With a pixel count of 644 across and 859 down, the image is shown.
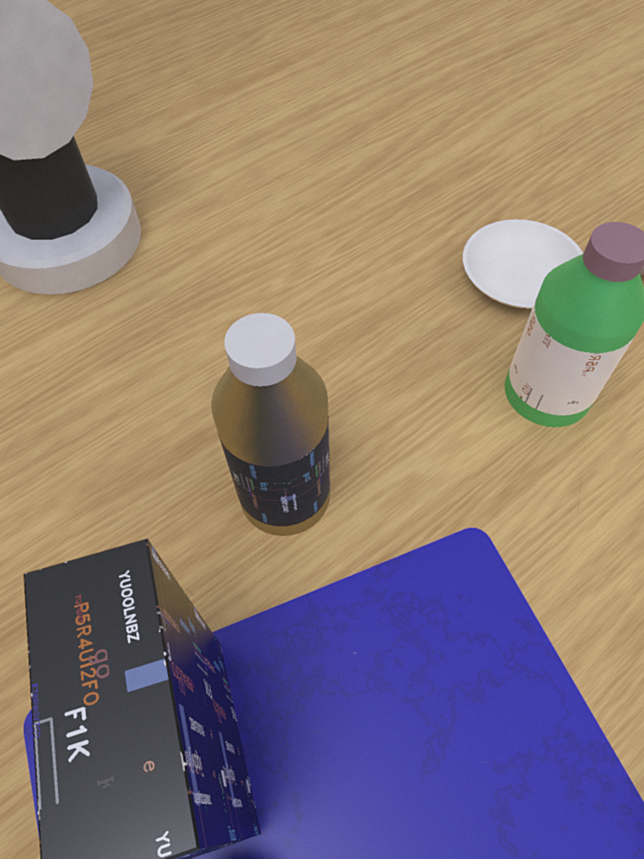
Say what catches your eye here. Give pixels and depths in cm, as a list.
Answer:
- box (130, 715): 18.8 cm

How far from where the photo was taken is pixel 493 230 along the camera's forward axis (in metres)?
0.498

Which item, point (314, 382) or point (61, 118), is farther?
point (61, 118)

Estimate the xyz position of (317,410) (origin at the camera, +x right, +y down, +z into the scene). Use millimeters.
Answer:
(-2, -9, 301)

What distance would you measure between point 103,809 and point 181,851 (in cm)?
2.5

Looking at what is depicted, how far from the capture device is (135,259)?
0.511 meters

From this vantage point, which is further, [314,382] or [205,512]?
[205,512]

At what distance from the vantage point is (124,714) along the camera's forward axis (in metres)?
0.188

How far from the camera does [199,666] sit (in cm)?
25.4

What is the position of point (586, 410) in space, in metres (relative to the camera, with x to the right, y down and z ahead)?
(0.173, -0.012, 0.416)

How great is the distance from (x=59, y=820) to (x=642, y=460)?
0.372 meters

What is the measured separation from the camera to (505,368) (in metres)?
0.448

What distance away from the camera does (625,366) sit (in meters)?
0.446

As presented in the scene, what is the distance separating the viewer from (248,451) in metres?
0.300

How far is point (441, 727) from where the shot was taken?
1.080 ft

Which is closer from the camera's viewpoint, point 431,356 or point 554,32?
point 431,356

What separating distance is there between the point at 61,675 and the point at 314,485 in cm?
17.5

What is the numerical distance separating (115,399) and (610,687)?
351 mm
